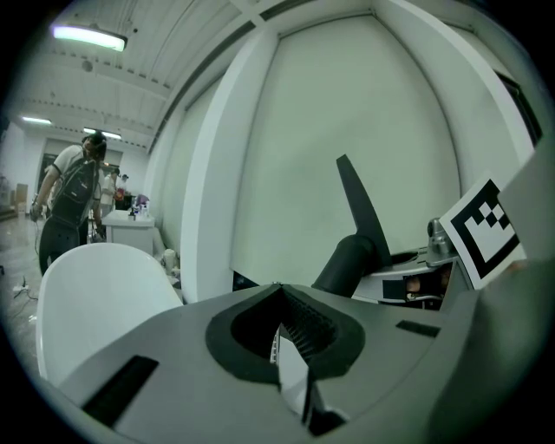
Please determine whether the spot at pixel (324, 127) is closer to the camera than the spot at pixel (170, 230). Yes
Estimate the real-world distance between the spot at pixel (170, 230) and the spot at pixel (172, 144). About 54.2 inches
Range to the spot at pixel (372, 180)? About 13.7 inches
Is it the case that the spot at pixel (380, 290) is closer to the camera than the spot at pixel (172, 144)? Yes
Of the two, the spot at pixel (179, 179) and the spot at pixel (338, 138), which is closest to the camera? The spot at pixel (338, 138)
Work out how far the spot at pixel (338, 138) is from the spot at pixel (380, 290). About 19.1 inches
